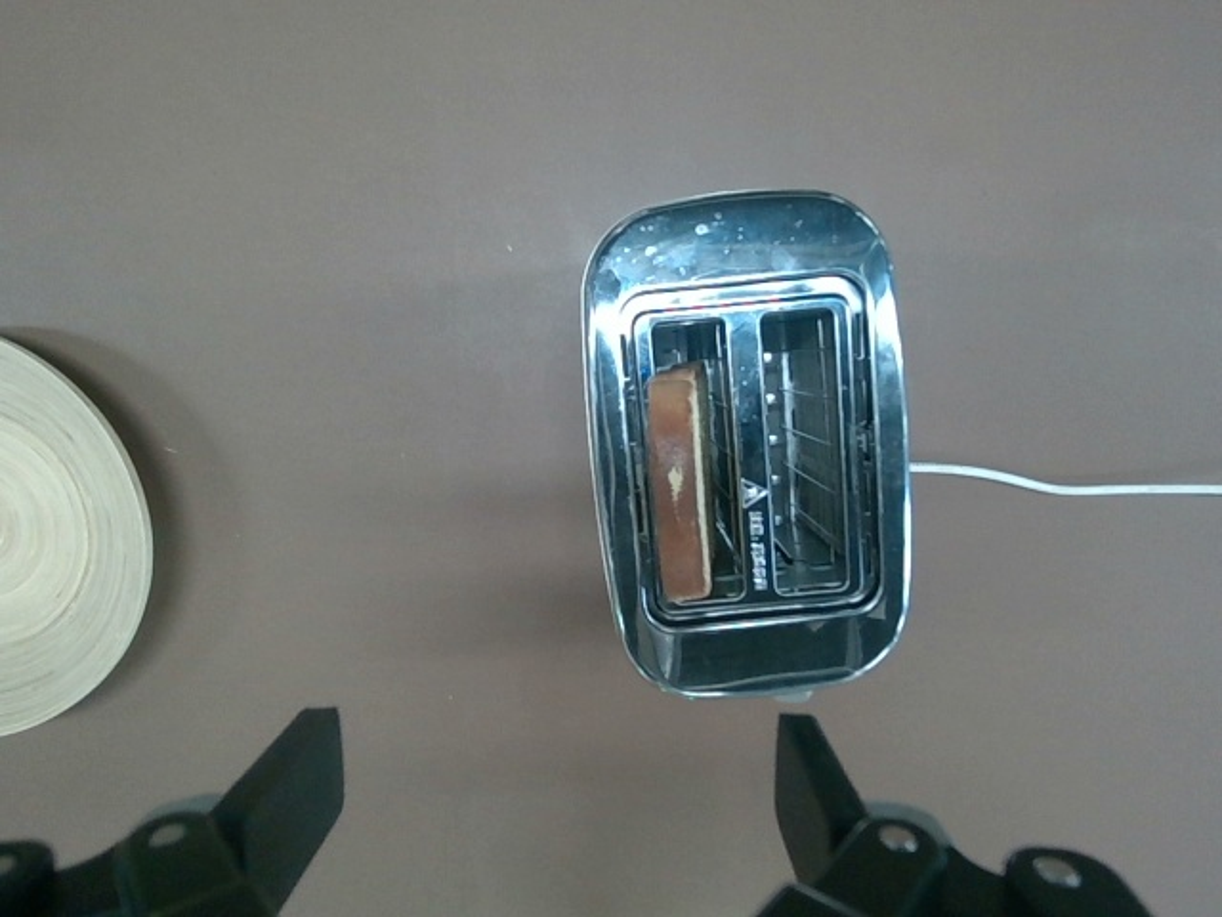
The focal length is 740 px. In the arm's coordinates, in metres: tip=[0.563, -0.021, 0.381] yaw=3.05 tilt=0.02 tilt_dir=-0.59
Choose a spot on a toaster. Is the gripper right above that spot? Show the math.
Toaster: pixel (747, 660)
Going straight down, the gripper lands at: (598, 535)
Offset right in the image ≈ 0.075 m
Offset up in the image ≈ -0.065 m
Image right, in the arm's axes = (cos(yaw), sin(yaw)) = (cos(3.05), sin(3.05)) = (-0.996, 0.091)
Image up, in the arm's axes = (-sin(yaw), cos(yaw)) = (-0.091, -0.996)
Move = offset right × image right + offset up × image up = 0.075 × (-0.996, 0.091) + (-0.065) × (-0.091, -0.996) = (-0.069, 0.072) m
New position = tip + move = (0.563, -0.021) + (-0.069, 0.072) = (0.494, 0.051) m
Length of the move = √((-0.069)² + 0.072²) = 0.100 m
Lined up (within 0.02 m)? 0.100 ≥ 0.02, so no
